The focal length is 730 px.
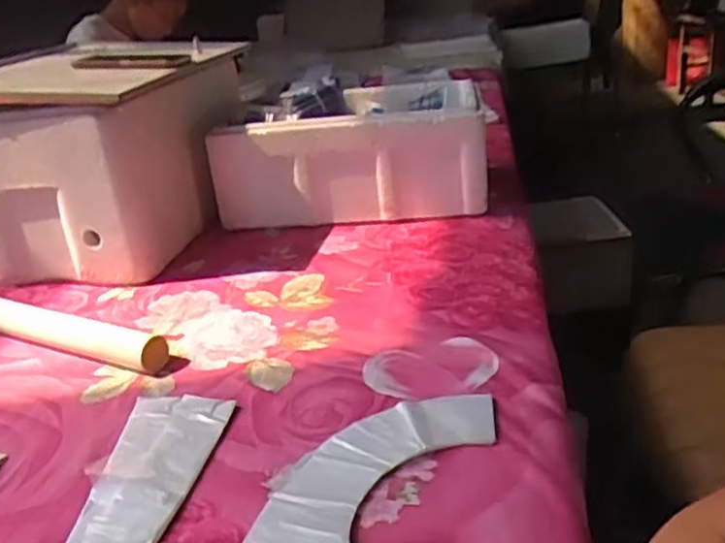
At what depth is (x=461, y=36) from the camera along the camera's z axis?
8.923 ft

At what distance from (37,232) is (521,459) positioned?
2.170 ft

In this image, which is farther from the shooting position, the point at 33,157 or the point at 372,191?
the point at 372,191

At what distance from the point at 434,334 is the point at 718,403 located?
38.9 cm

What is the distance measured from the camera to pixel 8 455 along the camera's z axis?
63.4 cm

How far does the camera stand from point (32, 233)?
3.001ft

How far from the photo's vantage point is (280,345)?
0.758m

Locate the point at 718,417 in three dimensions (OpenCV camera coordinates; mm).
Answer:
(418, 172, 870)

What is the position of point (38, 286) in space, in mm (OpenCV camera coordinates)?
(-418, 19, 940)

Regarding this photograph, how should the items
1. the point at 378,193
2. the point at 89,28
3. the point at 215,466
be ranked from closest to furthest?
the point at 215,466 < the point at 378,193 < the point at 89,28

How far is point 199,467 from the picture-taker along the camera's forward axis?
59.1 cm

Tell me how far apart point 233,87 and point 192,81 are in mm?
145

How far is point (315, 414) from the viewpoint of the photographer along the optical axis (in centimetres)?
64.4

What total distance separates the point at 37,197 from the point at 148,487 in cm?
47.6

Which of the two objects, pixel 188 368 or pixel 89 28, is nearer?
pixel 188 368

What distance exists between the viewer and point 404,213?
102.3cm

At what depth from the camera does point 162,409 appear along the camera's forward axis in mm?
669

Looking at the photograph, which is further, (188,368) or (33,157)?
(33,157)

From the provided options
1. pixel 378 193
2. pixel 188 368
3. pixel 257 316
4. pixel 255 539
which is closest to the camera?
pixel 255 539

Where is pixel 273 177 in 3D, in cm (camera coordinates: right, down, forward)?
(-12.4, -13.0, 102.2)

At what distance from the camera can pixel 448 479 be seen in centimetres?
55.9

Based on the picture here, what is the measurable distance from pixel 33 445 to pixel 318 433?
25.5 centimetres

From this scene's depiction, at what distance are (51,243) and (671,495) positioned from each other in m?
0.776
